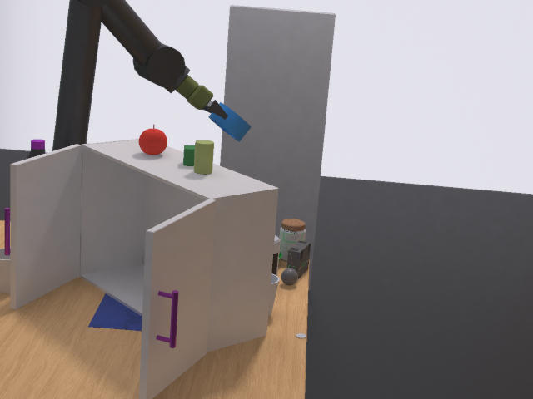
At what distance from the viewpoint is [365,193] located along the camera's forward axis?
629.7cm

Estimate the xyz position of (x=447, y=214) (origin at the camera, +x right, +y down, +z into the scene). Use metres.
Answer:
(1.151, 0.098, 5.939)

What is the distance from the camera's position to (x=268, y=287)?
6.121 ft

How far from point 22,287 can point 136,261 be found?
0.348m

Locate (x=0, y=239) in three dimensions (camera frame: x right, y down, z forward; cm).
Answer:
(-66.5, 10.1, 233.5)

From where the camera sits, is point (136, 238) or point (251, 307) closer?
point (251, 307)

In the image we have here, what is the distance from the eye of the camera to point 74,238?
81.93 inches

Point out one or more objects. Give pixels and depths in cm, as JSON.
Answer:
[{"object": "cylinder", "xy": [203, 156], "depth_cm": 186.4}]

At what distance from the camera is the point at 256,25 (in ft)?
13.643

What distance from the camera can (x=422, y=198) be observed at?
628.4 centimetres

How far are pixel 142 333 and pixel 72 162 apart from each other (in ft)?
1.962

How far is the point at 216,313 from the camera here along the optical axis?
1.793 meters

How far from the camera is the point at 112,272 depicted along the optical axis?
215.7 cm

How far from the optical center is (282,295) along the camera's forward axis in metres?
2.115

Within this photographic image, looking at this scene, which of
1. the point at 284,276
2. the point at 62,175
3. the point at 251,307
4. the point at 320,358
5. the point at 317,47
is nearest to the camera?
the point at 251,307

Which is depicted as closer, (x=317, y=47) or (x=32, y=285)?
(x=32, y=285)

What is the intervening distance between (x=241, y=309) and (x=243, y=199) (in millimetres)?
229

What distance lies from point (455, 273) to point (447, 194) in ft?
5.269
